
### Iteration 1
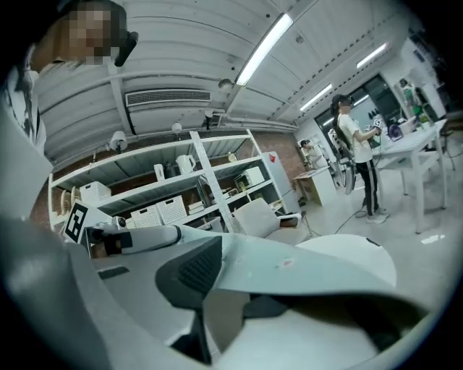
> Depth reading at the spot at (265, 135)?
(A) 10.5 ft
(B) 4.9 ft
(A) 10.5 ft
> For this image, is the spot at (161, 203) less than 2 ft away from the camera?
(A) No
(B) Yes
(A) No

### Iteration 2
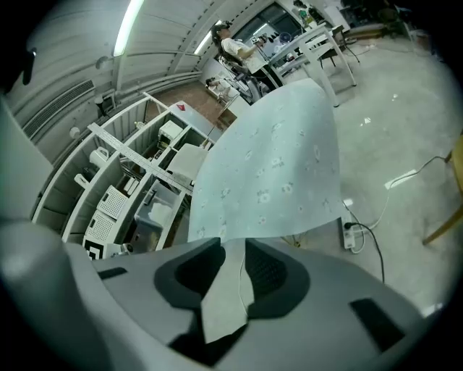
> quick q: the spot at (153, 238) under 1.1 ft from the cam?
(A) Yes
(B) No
(B) No
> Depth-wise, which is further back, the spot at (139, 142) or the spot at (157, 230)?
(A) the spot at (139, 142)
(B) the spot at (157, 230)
(A) the spot at (139, 142)
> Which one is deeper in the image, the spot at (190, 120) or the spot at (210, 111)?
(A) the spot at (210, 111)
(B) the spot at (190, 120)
(A) the spot at (210, 111)
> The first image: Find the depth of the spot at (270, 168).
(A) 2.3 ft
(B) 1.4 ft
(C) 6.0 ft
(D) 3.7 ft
(C) 6.0 ft
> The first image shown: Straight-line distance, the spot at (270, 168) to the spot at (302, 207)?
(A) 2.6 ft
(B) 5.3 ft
(B) 5.3 ft
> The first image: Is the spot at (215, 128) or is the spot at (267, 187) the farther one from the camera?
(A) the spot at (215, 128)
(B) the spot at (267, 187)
(A) the spot at (215, 128)
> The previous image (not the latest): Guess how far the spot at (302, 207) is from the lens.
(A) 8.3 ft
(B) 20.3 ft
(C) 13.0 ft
(A) 8.3 ft
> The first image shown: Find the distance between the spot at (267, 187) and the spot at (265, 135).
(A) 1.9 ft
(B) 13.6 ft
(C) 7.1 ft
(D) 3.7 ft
(C) 7.1 ft
